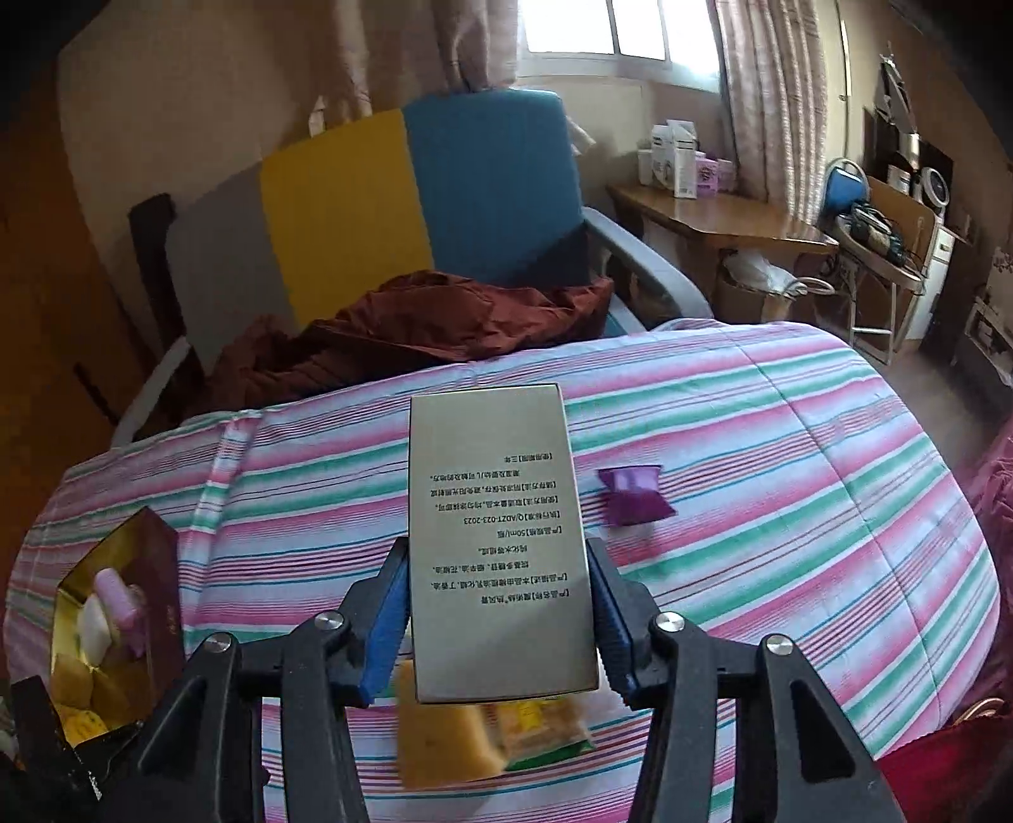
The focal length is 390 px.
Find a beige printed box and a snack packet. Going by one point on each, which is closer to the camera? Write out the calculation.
Beige printed box: at (497, 539), depth ≈ 10.5 cm
Snack packet: at (539, 724), depth ≈ 18.5 cm
Comparison: 10.5 < 18.5
Answer: beige printed box
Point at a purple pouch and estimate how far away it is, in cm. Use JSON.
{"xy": [633, 494], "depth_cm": 27.6}
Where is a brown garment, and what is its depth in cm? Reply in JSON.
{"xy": [405, 330], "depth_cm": 52.9}
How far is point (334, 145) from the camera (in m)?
0.657
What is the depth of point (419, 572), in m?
0.100
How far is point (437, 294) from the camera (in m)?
0.529
